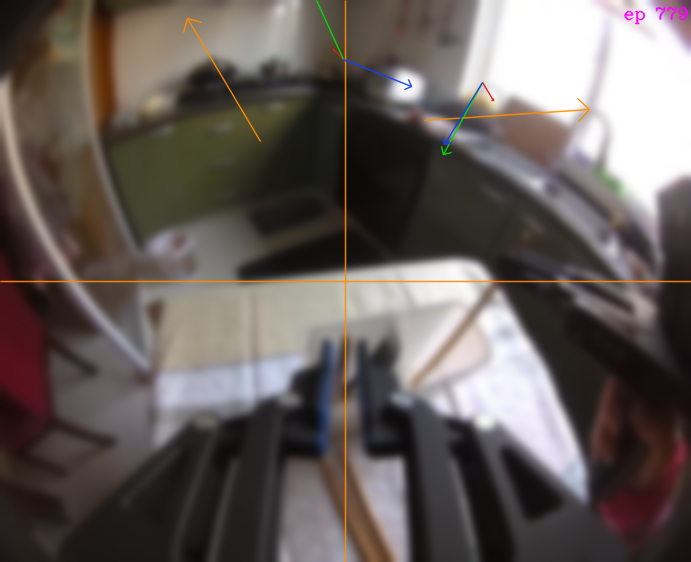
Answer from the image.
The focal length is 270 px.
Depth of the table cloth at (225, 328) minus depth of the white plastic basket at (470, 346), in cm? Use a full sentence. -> With the white plastic basket at (470, 346) set to zero depth, the table cloth at (225, 328) sits at 14.4 centimeters.
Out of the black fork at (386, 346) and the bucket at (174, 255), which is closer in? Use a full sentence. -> Looking at the black fork at (386, 346) and the bucket at (174, 255), the camera sits closer to the black fork.
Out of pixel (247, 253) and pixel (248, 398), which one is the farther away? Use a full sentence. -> From the camera's viewpoint, the farther of pixel (247, 253) and pixel (248, 398) is pixel (247, 253).
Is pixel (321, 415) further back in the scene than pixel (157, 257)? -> No
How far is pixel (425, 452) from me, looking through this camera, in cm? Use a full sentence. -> Pixel (425, 452) lies at roughly 5.7 centimeters from the camera.
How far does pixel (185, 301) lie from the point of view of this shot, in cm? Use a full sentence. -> The distance between the camera and pixel (185, 301) comes out to 36.3 centimeters.
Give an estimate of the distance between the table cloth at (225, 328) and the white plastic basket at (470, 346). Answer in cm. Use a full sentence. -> Going straight from the table cloth at (225, 328) to the white plastic basket at (470, 346) covers 30.9 centimeters.
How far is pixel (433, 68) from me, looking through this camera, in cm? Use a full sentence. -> The camera is separated from pixel (433, 68) by 114.7 centimeters.
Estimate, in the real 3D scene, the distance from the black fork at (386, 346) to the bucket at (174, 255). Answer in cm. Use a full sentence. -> As the crow flies, the black fork at (386, 346) to the bucket at (174, 255) is 128.3 centimeters.
